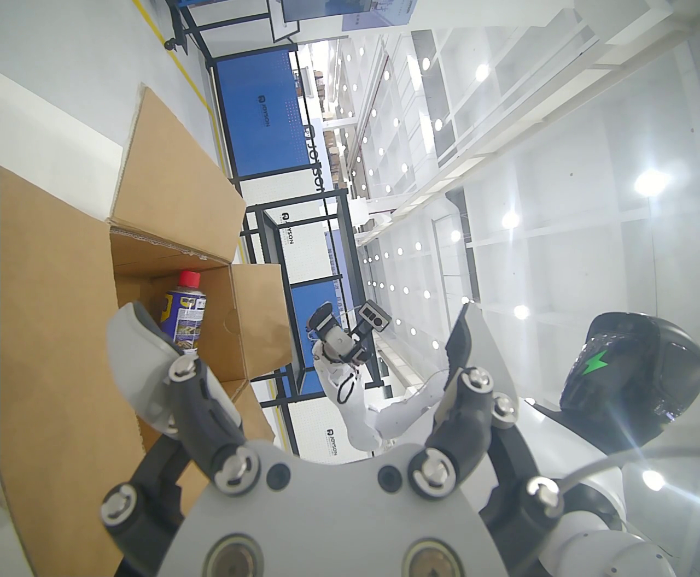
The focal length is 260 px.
viewer distance to the surface at [574, 411] ... 0.45 m.
the surface at [518, 76] depth ... 3.27 m.
the can at [187, 315] distance to camera ... 0.43 m.
distant one of the surface at [467, 284], the surface at [598, 320] ... The surface at [467, 284].
